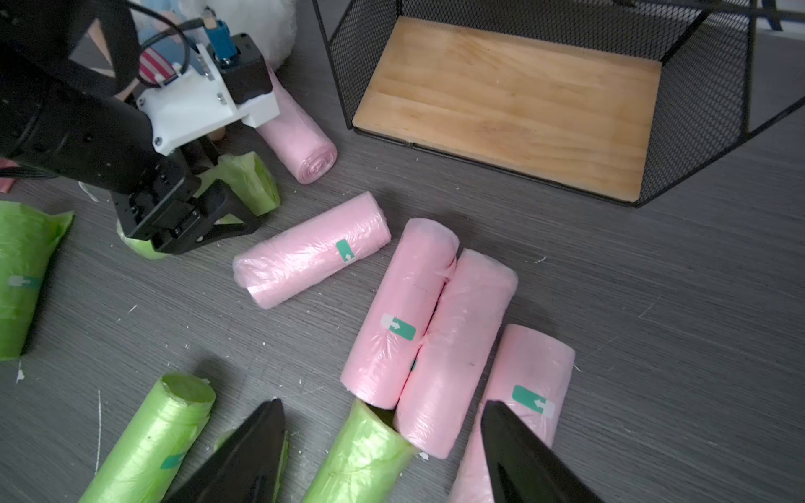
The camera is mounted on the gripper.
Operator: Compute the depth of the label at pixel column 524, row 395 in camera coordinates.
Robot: Somewhere near 190 mm.
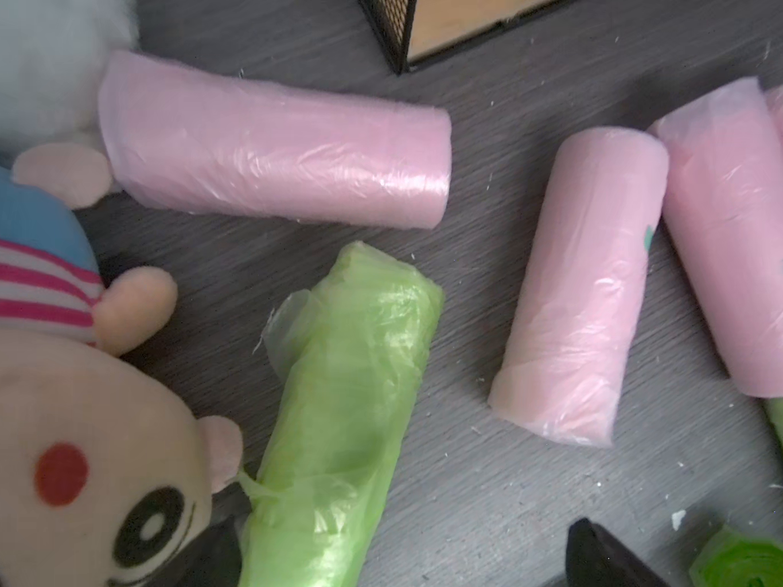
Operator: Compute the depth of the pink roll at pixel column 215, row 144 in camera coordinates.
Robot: Somewhere near 148 mm.
